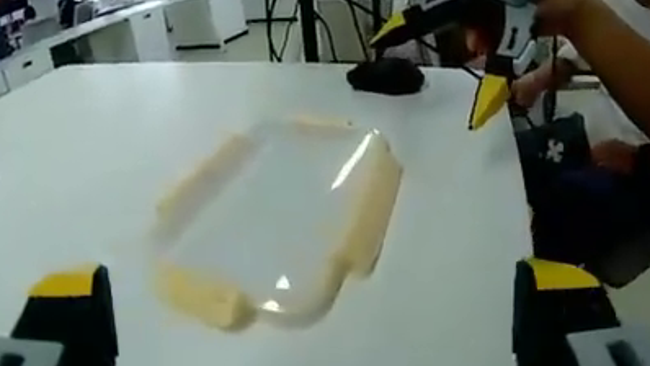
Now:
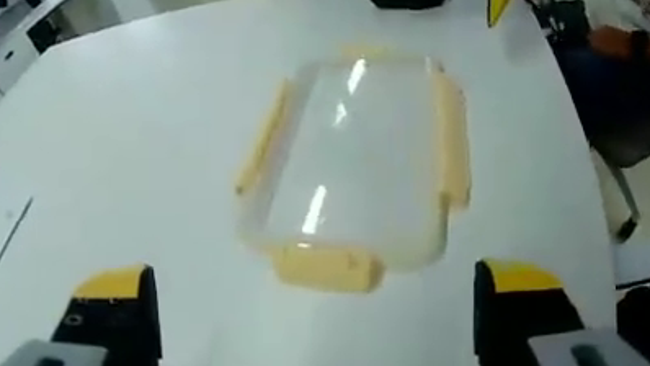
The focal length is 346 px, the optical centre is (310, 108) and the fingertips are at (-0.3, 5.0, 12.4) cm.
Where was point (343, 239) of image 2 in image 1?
[225, 275]
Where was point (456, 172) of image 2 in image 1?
[364, 242]
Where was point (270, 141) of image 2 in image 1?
[200, 179]
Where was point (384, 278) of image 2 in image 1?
[253, 324]
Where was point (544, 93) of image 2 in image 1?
[495, 190]
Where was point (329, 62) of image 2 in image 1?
[284, 127]
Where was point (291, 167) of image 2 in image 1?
[216, 204]
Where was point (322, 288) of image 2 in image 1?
[187, 312]
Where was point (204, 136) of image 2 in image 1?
[152, 163]
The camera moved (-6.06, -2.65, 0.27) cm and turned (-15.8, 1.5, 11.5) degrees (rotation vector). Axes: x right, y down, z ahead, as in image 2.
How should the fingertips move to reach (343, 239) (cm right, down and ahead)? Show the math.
Match in image 1: (225, 275)
Lens distortion: significant, but it mostly cancels in the depth
Corrected for the turn = (225, 275) rotated by (15.8, -1.5, -11.5) degrees = (247, 183)
Parallax in x = 247 - 343 = -96 px
Pixels from centre = 247 - 310 = -63 px
Depth = (focal length * move right - pixels from centre * move ahead) / parallax = (346 * (-6.06) - (-63) * 0.27) / (-96) = (-2096.76 - (-17.01)) / (-96) = -2079.75 / (-96) = 21.7 cm
Right of the camera ~ 2.2 cm
Down from the camera ~ 8.6 cm
Offset = (right, down, depth) - fingertips = (2.2, 8.6, 21.7) - (-0.3, 5.0, 12.4) = (2.5, 3.6, 9.3) cm
Between the fingers? no
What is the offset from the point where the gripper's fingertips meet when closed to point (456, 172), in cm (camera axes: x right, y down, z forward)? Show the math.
Match in image 1: (364, 242)
Lens distortion: too large to triangulate
Depth ~ 21.4 cm
Right of the camera ~ 9.7 cm
Down from the camera ~ 4.2 cm
Offset = (right, down, depth) - fingertips = (9.7, 4.2, 21.4) - (-0.3, 5.0, 12.4) = (10.0, -0.8, 9.0) cm
Between the fingers? no
